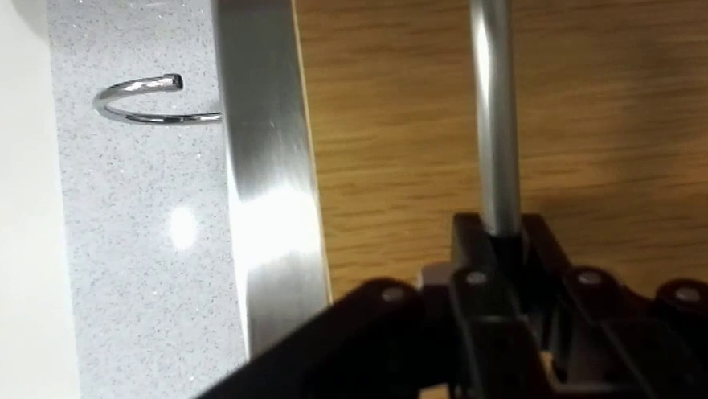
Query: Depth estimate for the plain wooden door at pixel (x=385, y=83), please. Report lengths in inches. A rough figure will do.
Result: 7
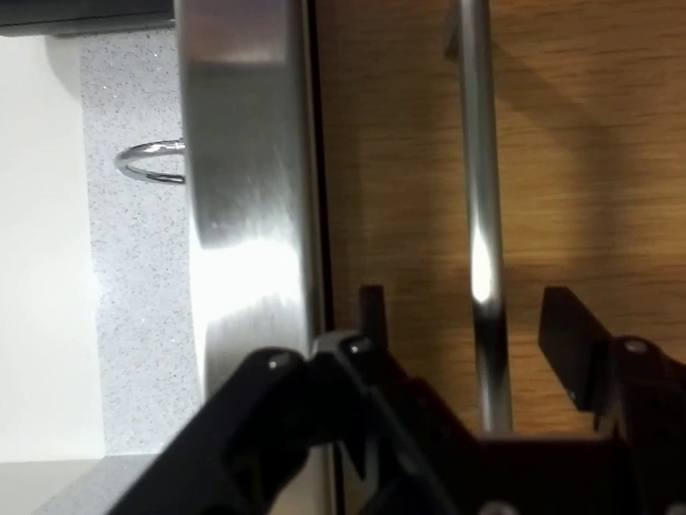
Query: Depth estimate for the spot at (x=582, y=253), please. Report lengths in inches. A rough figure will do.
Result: 7
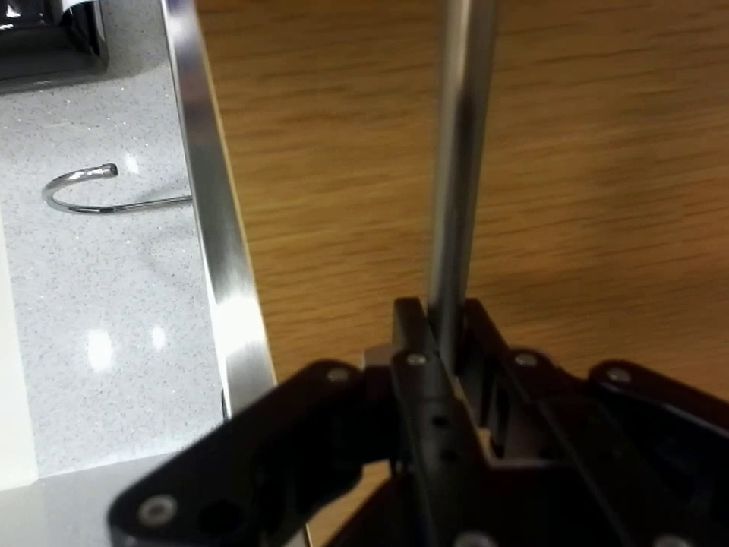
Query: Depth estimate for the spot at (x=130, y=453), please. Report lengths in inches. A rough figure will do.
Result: 42
